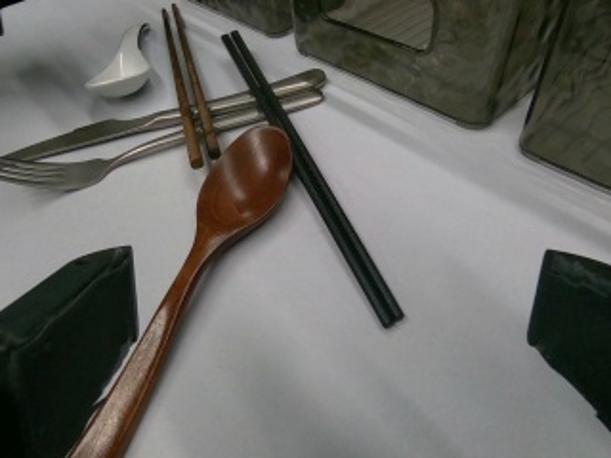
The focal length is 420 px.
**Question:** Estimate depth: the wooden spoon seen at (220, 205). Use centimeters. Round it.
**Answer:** 19

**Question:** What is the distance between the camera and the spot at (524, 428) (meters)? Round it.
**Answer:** 0.13

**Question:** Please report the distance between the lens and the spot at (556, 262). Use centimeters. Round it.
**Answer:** 8

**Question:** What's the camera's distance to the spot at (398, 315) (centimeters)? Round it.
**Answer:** 15

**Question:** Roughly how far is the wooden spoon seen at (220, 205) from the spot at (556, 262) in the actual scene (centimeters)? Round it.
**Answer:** 14

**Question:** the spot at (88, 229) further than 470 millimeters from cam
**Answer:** no

